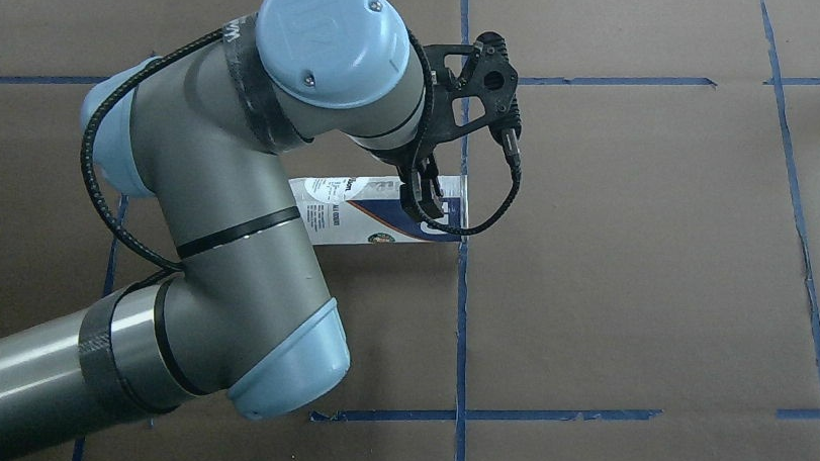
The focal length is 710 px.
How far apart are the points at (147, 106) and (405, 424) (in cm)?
48.4
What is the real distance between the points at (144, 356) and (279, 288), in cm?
8.6
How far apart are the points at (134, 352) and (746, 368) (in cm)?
62.6
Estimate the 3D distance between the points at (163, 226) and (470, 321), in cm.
37.5
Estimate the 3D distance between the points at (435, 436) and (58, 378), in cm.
42.5
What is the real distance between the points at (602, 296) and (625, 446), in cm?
15.8
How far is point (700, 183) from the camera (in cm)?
85.5
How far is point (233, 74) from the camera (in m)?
0.398
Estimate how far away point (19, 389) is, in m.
0.411
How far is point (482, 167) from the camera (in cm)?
85.8
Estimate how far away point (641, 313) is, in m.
0.794
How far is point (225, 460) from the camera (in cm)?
73.7
